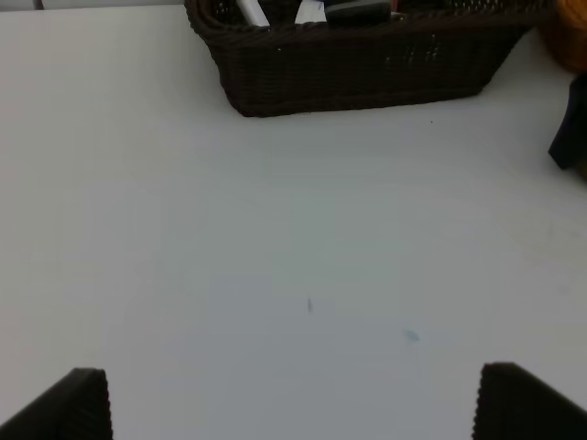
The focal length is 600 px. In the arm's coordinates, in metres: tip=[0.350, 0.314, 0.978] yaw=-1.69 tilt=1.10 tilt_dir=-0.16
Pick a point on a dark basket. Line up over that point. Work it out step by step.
Dark basket: at (351, 69)
Going straight down, the gripper lands: below the image
Offset right in the image: about 0.061 m
Offset up in the image: about 0.300 m
Image right, in the arm's axes = (cos(yaw), sin(yaw)) = (cos(-1.69), sin(-1.69)) = (-0.119, -0.993)
Image up, in the arm's axes = (-sin(yaw), cos(yaw)) = (0.993, -0.119)
Move = offset right * image right + offset up * image up = 0.061 * (-0.119, -0.993) + 0.300 * (0.993, -0.119) = (0.291, -0.096) m
Target = tip + move = (0.350, 0.314) + (0.291, -0.096) = (0.641, 0.218) m
Length of the move = sqrt(0.291^2 + (-0.096)^2) = 0.306 m
Lined up to begin with (within 0.02 m)? 0.306 >= 0.02, so no
